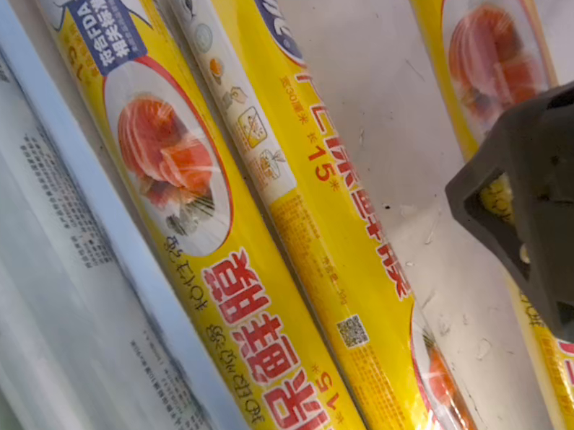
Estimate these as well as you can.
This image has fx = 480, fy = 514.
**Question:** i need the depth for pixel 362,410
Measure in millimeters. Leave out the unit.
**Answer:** 188

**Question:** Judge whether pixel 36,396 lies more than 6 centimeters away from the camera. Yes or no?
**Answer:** yes

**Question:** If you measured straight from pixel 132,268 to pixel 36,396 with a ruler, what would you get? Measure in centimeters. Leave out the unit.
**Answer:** 5.9

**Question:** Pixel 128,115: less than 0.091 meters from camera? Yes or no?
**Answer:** no

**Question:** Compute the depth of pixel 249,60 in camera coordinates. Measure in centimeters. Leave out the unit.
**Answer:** 19.1

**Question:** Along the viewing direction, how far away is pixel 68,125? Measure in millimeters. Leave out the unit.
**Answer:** 127

